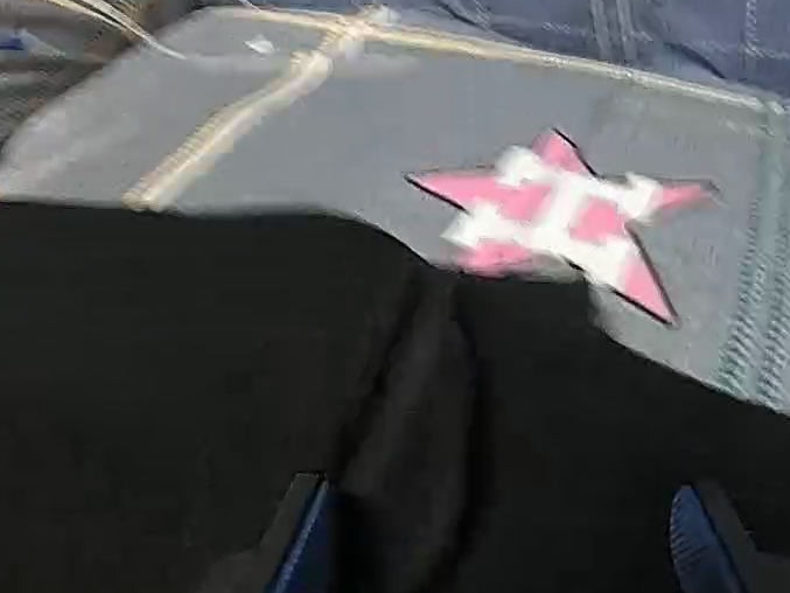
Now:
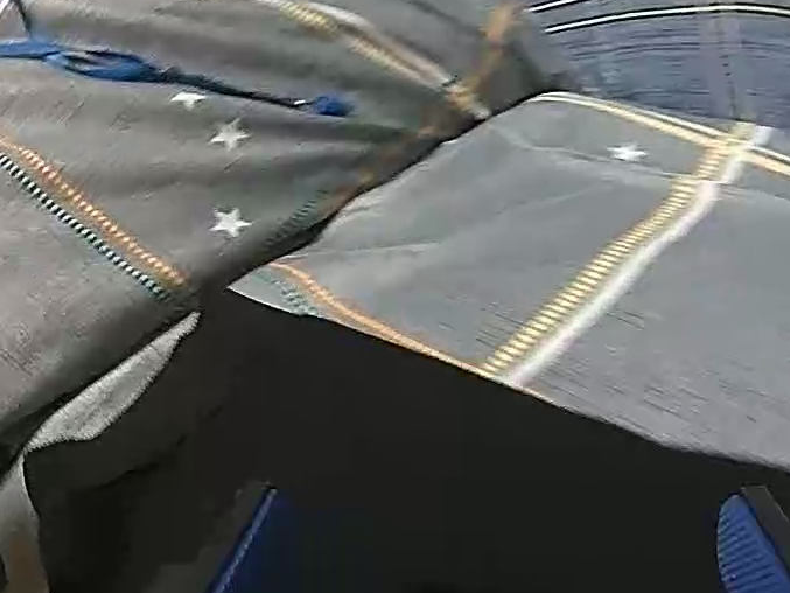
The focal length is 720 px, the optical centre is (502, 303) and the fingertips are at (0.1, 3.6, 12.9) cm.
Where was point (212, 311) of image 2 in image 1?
out of view
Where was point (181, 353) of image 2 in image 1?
out of view
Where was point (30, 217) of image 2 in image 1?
out of view
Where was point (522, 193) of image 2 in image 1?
[163, 91]
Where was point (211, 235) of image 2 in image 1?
out of view
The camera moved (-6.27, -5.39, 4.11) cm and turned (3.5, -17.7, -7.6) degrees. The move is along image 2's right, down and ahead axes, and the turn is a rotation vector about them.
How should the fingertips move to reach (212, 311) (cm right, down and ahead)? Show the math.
Same point in image 1: out of view, so can't triangulate
Depth by eye ≈ 25.4 cm
Right of the camera ≈ -10.8 cm
Down from the camera ≈ 0.3 cm
From the fingertips = (right, down, depth) − fingertips = (-10.8, 0.3, 25.4) − (0.1, 3.6, 12.9) = (-10.9, -3.3, 12.5) cm
Is that point where the fingertips would close? no
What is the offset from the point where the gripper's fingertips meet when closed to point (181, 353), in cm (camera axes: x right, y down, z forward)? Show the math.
Same point in image 1: out of view, so can't triangulate
Depth by eye ≈ 24.1 cm
Right of the camera ≈ -11.6 cm
Down from the camera ≈ 1.8 cm
From the fingertips = (right, down, depth) − fingertips = (-11.6, 1.8, 24.1) − (0.1, 3.6, 12.9) = (-11.7, -1.8, 11.2) cm
Is that point where the fingertips would close? no
